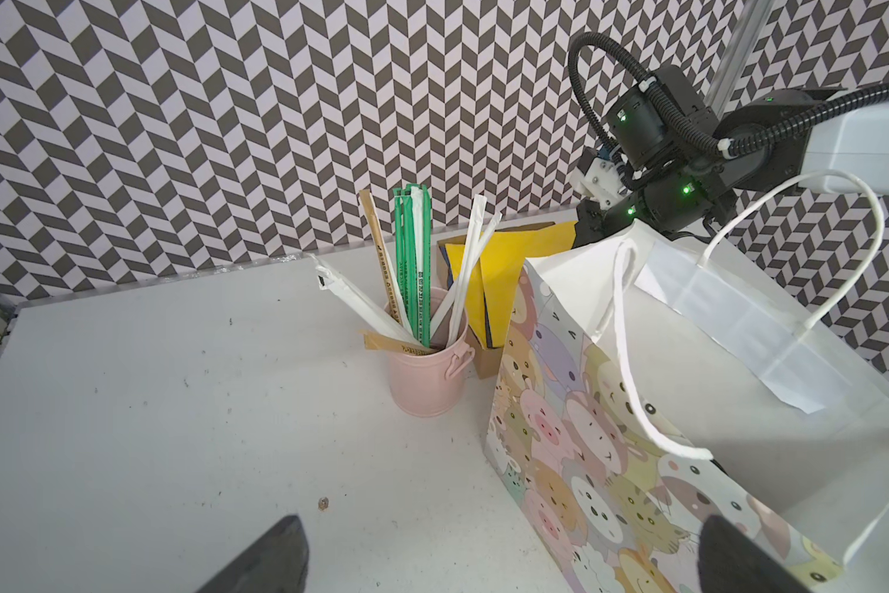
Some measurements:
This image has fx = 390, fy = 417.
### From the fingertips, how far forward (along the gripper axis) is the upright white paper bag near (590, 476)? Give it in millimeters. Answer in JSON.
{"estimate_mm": 138}

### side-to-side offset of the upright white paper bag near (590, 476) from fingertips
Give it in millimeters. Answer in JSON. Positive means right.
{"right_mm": 71}

